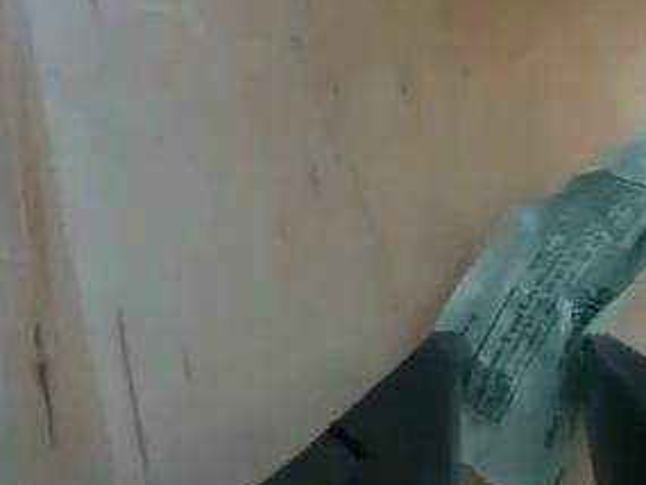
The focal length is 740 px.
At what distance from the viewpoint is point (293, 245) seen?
111 mm

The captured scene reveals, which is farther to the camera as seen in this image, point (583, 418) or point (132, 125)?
point (132, 125)

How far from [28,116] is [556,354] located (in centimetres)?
8.7

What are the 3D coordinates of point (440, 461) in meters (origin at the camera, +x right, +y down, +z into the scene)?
(0.012, 0.022, 0.075)

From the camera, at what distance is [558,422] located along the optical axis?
9.9cm

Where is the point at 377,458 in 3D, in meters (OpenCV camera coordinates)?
(0.005, 0.020, 0.068)

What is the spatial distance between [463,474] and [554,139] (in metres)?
0.051

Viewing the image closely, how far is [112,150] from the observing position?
0.119 metres

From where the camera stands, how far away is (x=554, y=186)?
0.349ft

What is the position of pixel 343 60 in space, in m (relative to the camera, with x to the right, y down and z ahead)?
(0.004, -0.028, 0.116)

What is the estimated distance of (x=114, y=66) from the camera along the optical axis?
122 millimetres

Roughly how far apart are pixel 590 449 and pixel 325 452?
4.7 centimetres

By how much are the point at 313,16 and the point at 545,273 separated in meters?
0.054

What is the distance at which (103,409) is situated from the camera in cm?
11.1

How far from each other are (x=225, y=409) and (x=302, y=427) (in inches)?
0.44

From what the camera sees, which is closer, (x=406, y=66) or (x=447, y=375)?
(x=447, y=375)

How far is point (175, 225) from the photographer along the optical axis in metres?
0.115

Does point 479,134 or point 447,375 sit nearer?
point 447,375

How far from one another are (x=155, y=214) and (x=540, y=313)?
58mm

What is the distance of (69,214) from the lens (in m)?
0.118

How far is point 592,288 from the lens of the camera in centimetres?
10.1
